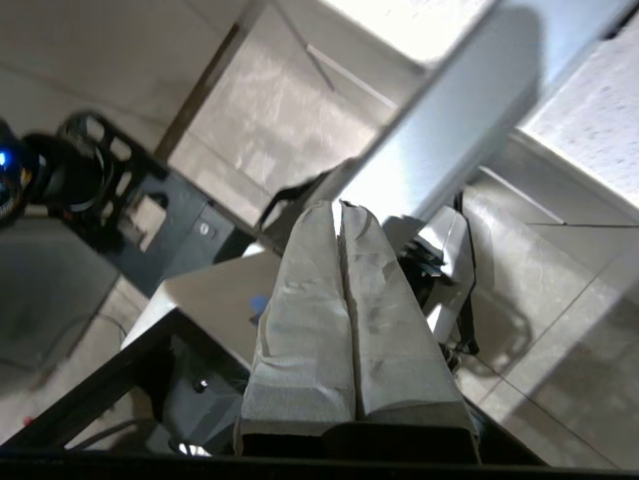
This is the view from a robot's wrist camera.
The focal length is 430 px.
Operator: which one closer to camera, the surface at 626,231 or the surface at 87,308?
Robot: surface at 626,231
Operator: Under 70 centimetres from the camera, the surface at 194,28?
Robot: no
Operator: Give me the depth of the surface at 144,246. Report lengths in centimetres. Number only.
Robot: 52.7
Operator: Find the depth of the surface at 112,224. Report lengths in centimetres. Number only.
Robot: 53.4
Operator: How far away from the viewer does the surface at 28,271 sit (centimetres)? Number only.
Robot: 112.8
